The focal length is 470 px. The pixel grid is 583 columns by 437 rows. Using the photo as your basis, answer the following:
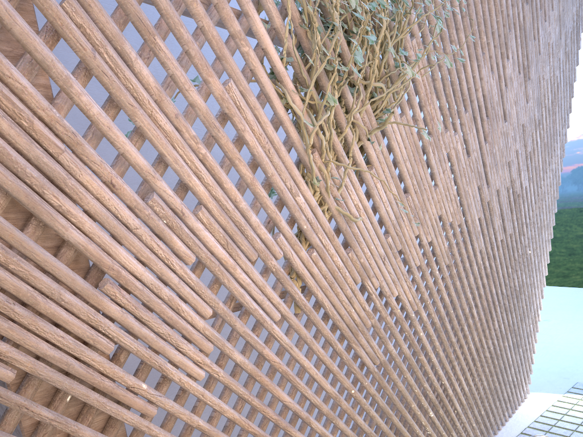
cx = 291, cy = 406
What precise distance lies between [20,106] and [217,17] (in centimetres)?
65

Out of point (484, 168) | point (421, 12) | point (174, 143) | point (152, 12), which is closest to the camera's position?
point (174, 143)

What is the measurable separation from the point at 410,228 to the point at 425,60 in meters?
0.65

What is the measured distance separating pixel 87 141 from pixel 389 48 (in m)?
1.21

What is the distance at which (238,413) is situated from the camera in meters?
1.48

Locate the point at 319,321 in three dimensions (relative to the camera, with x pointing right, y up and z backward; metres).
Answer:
(0.10, 0.31, -1.71)

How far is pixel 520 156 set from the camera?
3156mm

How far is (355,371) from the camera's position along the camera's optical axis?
200 centimetres

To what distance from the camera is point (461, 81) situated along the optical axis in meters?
2.26

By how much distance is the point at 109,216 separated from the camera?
102 cm

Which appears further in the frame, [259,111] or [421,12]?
[421,12]

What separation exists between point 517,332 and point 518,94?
71.9 inches

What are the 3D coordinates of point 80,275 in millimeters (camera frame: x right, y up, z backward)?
(-490, 306, -1088)

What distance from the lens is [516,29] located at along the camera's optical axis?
2.67m

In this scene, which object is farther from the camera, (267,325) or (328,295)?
(328,295)

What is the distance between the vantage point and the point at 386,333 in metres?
2.28

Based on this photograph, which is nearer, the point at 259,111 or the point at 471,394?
the point at 259,111

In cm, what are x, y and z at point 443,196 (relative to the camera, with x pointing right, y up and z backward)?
(76, 105, -234)

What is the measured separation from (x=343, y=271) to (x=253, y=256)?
50 cm

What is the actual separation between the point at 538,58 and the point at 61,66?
3388 mm

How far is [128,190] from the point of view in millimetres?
1043

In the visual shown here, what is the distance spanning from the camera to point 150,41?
102 centimetres

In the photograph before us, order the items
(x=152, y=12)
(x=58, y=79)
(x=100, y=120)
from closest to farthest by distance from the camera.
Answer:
1. (x=58, y=79)
2. (x=100, y=120)
3. (x=152, y=12)
